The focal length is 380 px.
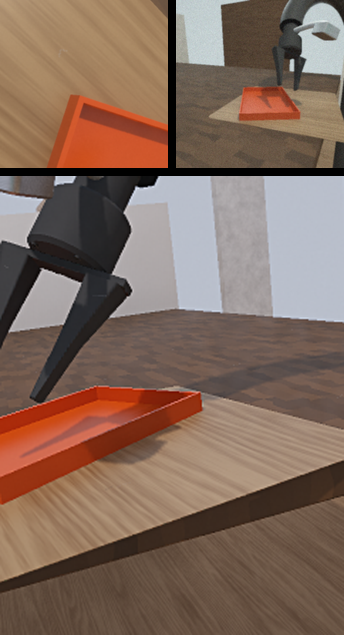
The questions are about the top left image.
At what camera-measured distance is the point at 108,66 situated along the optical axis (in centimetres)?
19.2

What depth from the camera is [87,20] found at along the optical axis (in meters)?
0.19

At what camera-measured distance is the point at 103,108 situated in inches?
6.78

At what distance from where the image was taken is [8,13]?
18.0 centimetres

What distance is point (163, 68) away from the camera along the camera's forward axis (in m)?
0.20

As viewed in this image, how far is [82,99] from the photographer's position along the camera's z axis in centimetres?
17.0

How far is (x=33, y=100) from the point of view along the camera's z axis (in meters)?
0.18

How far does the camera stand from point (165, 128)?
180 mm

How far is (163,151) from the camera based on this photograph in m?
0.20
